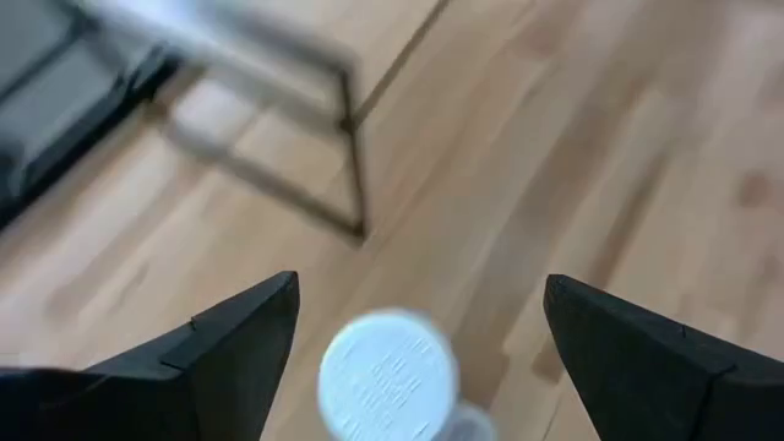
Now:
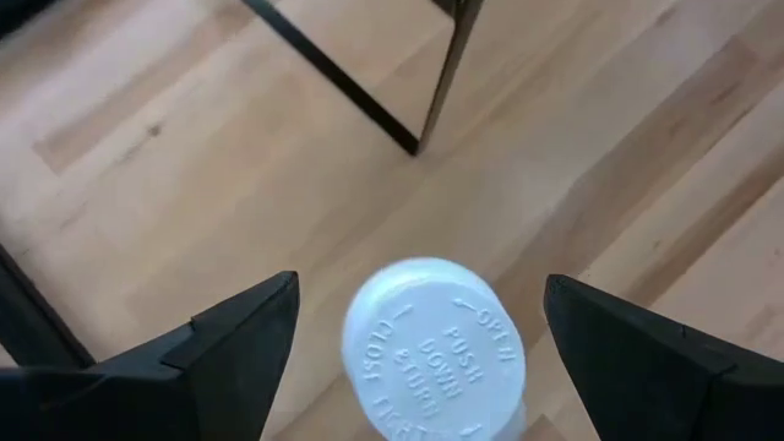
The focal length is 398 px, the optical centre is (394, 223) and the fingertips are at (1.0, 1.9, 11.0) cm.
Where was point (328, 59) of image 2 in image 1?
[279, 182]
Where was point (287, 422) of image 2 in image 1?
out of view
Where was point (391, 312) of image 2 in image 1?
[345, 348]
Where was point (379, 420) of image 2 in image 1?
[349, 436]
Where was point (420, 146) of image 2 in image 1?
[365, 236]
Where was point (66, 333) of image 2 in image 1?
out of view
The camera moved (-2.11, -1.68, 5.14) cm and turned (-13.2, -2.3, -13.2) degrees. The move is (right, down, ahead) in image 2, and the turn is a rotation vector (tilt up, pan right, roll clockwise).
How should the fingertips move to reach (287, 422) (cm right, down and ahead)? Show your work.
In image 1: out of view, so can't triangulate
Depth ~ 24.8 cm
Right of the camera = (x - centre x) * depth / focal length = (287 - 394) * 24.8 / 398 = -6.7 cm
Down from the camera = (y - centre y) * depth / focal length = (422 - 223) * 24.8 / 398 = 12.4 cm
Offset = (right, down, depth) - fingertips = (-6.7, 12.4, 24.8) - (1.0, 1.9, 11.0) = (-7.7, 10.5, 13.8) cm
Between the fingers? no
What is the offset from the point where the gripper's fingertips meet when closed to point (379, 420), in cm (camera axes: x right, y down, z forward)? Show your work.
In image 1: (349, 436)
Lens distortion: small
With the camera's turn undone = (349, 436) rotated by (13.2, 2.3, 13.2) degrees = (335, 317)
Parallax in y = 317 - 420 = -103 px
Pixels from centre = 317 - 223 = 94 px
Depth = (focal length * move down - pixels from centre * move ahead) / parallax = (398 * (-1.68) - 94 * 5.14) / (-103) = (-668.64 - 483.16) / (-103) = -1151.8 / (-103) = 11.2 cm
Right of the camera = (x - centre x) * depth / focal length = (379 - 394) * 11.2 / 398 = -0.4 cm
Down from the camera = (y - centre y) * depth / focal length = (420 - 223) * 11.2 / 398 = 5.5 cm
Offset = (right, down, depth) - fingertips = (-0.4, 5.5, 11.2) - (1.0, 1.9, 11.0) = (-1.4, 3.6, 0.2) cm
Between the fingers? no
